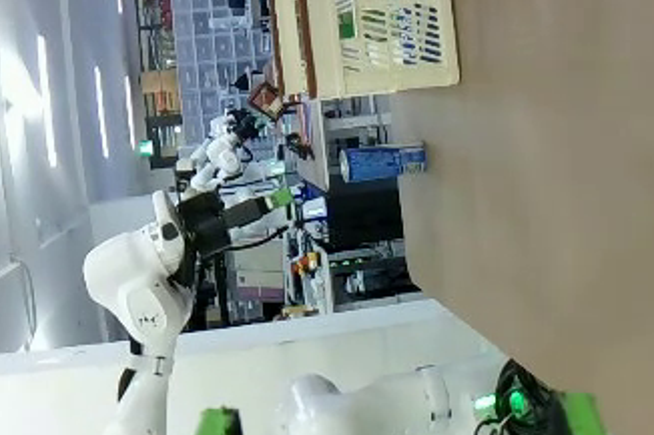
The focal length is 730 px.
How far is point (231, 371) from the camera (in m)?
1.882
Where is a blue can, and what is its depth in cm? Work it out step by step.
Location: (398, 159)
Edges: (341, 165), (425, 161)
Apparent size = sqrt((425 - 341)^2 + (165 - 161)^2) = 84 px
True size: about 12.4 cm
Distance = focal length * true size / apparent size = 730 * 12.4 / 84 = 107.8 cm
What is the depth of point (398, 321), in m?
1.938
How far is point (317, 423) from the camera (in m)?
1.000
